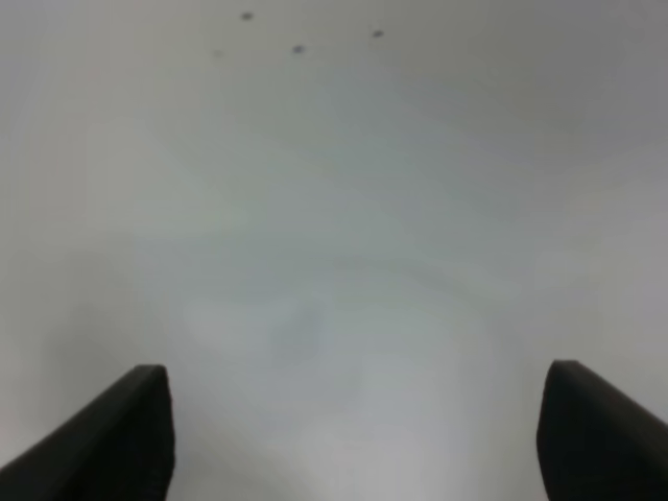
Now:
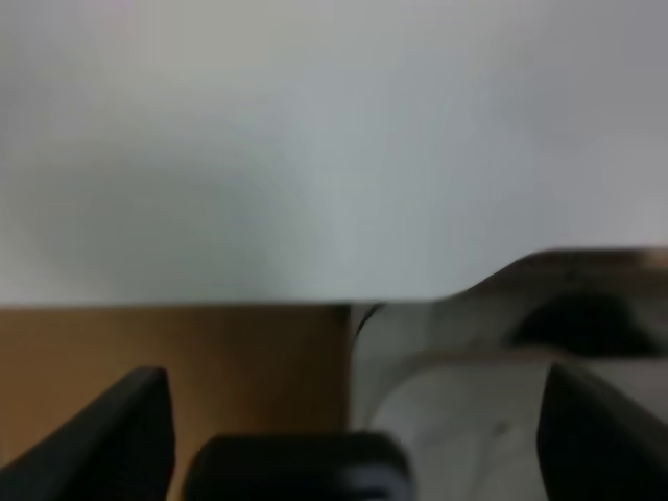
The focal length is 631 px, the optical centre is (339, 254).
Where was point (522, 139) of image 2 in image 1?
out of view
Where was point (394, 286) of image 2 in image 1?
out of view
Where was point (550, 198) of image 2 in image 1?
out of view
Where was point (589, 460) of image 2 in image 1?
on the gripper
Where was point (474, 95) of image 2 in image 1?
out of view
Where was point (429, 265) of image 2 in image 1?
out of view
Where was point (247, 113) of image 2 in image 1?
out of view
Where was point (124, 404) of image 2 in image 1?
on the gripper
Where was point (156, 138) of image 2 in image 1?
out of view
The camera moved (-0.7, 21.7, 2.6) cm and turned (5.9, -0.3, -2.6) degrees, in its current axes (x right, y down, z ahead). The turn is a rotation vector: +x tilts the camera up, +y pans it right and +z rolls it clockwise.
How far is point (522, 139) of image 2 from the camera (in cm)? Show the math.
In image 1: out of view, so can't triangulate
Estimated depth ≈ 24.8 cm
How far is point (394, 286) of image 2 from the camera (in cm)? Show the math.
In image 1: out of view, so can't triangulate
Estimated depth ≈ 26.2 cm
